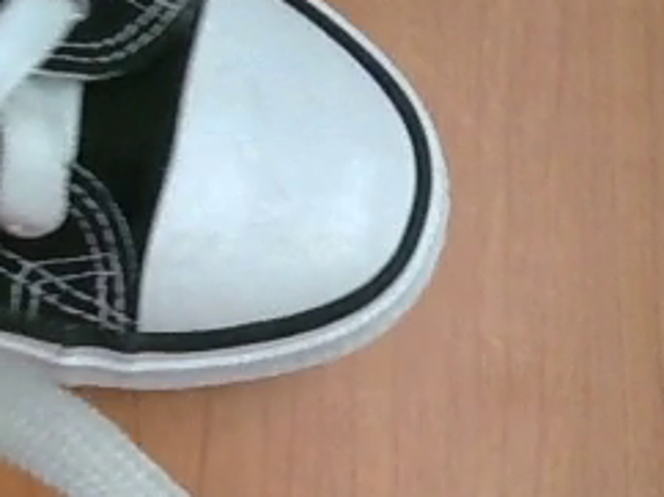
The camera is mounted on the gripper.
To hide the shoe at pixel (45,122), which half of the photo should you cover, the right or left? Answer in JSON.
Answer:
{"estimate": "left"}
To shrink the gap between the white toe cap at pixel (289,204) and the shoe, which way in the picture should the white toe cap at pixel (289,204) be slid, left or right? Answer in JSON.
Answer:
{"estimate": "left"}
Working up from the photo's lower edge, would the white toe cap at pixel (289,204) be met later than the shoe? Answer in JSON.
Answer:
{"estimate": "no"}
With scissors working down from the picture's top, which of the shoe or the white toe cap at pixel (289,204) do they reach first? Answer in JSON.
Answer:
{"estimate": "the shoe"}
